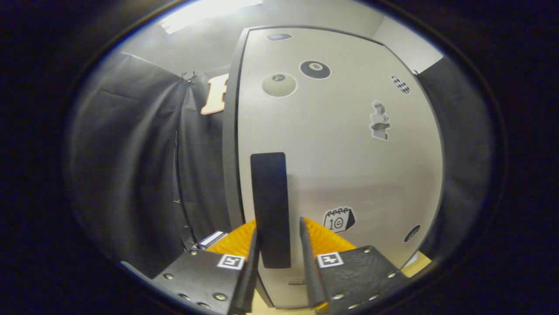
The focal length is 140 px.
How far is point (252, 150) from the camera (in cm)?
13.6
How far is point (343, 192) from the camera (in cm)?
13.5
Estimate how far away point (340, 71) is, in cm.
14.0
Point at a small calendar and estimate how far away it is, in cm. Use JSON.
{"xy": [339, 218], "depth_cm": 13.4}
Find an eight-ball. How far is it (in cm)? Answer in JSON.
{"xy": [315, 69], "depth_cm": 13.9}
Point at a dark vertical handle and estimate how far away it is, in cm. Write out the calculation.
Pixel: (270, 205)
Edge pixels: (254, 212), (288, 209)
Apparent span = √((288 - 254)² + (212 - 209)²) = 34 px
Actual span ≈ 2.6 cm
Distance from the camera = focal length × actual span / apparent span = 140 × 2.6 / 34 = 10.7 cm
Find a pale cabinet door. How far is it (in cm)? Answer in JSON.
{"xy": [349, 166], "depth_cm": 13.6}
